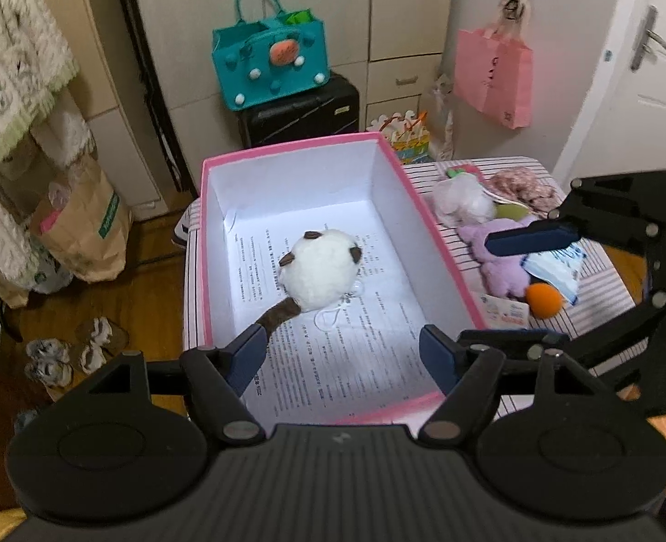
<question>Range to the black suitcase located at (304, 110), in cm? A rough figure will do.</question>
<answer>About 86 centimetres</answer>
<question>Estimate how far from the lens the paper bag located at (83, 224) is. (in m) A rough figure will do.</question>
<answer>About 0.81 metres</answer>
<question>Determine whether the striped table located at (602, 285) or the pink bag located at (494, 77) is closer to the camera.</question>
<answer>The striped table</answer>
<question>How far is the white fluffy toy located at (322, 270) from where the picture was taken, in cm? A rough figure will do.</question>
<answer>About 32 centimetres</answer>
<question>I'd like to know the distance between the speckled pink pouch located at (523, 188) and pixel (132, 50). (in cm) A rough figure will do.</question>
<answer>About 129 centimetres</answer>
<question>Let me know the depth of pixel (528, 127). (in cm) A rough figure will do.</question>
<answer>About 88 centimetres</answer>
